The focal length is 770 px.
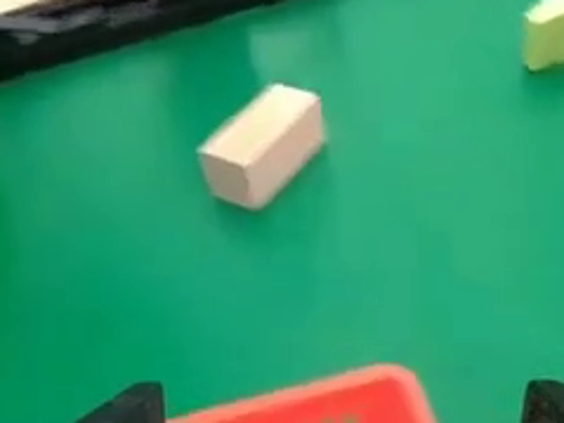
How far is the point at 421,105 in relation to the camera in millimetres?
412

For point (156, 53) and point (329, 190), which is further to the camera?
point (156, 53)

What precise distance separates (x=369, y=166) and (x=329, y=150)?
2.6cm

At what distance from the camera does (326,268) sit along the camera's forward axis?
33.6 cm

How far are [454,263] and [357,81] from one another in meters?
0.153

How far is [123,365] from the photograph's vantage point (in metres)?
0.316

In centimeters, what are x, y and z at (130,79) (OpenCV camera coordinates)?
(-9.6, -8.2, 48.9)

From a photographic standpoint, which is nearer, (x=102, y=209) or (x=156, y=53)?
(x=102, y=209)

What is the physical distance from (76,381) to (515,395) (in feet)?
0.573

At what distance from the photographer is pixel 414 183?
1.202ft

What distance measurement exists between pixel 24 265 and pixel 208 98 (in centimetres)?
14.9

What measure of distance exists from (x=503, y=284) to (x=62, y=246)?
21.2 centimetres

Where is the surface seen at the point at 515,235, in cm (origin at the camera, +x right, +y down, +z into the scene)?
(9.9, 1.0, 32.9)

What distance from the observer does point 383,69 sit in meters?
0.444

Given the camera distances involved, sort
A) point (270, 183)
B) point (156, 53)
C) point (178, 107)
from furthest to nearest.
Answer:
point (156, 53) > point (178, 107) > point (270, 183)

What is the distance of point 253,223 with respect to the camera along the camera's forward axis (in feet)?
1.206

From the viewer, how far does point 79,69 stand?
513mm

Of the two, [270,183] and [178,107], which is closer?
[270,183]

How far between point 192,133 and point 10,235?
0.369 ft

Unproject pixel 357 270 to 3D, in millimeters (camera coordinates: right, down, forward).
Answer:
(32, 26, 331)

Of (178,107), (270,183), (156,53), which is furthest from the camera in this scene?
(156,53)

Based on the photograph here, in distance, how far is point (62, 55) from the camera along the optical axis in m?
0.520

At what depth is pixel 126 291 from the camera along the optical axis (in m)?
0.347
